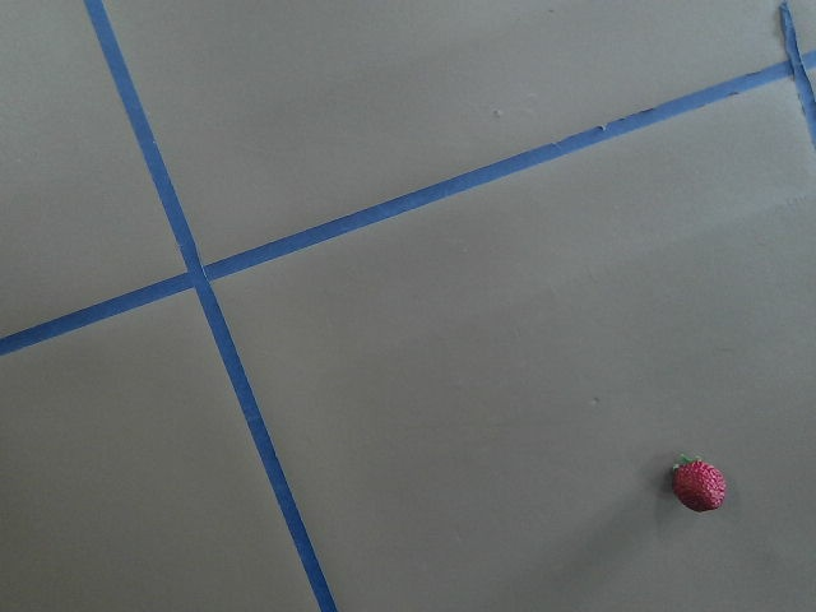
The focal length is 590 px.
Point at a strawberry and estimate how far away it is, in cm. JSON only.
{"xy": [698, 485], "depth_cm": 36.0}
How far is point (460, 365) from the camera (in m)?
0.372
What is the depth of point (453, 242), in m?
0.368
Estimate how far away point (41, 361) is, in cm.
35.6
